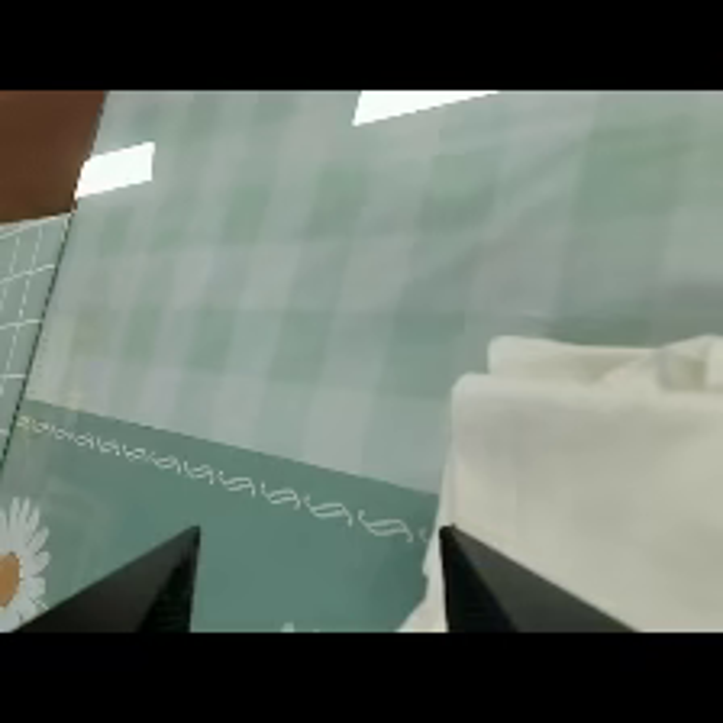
<question>Depth reading at the spot at pixel column 682, row 353? (Unit: meters) A rough figure will do. Answer in a sentence.</question>
<answer>From where the picture was taken, the spot at pixel column 682, row 353 is about 0.24 m away.</answer>
<question>Measure how far the spot at pixel column 395, row 414 and the spot at pixel column 682, row 353 are from each other. (Unit: meters) A rough figure will do. Answer in a sentence.</question>
<answer>From the spot at pixel column 395, row 414 to the spot at pixel column 682, row 353 it is 0.12 m.</answer>
<question>If you measured from the camera, would the spot at pixel column 556, row 166 or the spot at pixel column 589, row 501 be closer? Answer in a sentence.</question>
<answer>Between the spot at pixel column 556, row 166 and the spot at pixel column 589, row 501, the lens is nearest to the spot at pixel column 589, row 501.</answer>
<question>Between the spot at pixel column 372, row 498 and the spot at pixel column 550, row 547, which is at greater depth? Answer in a sentence.</question>
<answer>In this photo, of the spot at pixel column 372, row 498 and the spot at pixel column 550, row 547, the more distant one is the spot at pixel column 372, row 498.</answer>
<question>For this image, determine the depth of the spot at pixel column 447, row 511. (Unit: meters) A rough figure will do. Answer in a sentence.</question>
<answer>From where the picture was taken, the spot at pixel column 447, row 511 is about 0.29 m away.</answer>
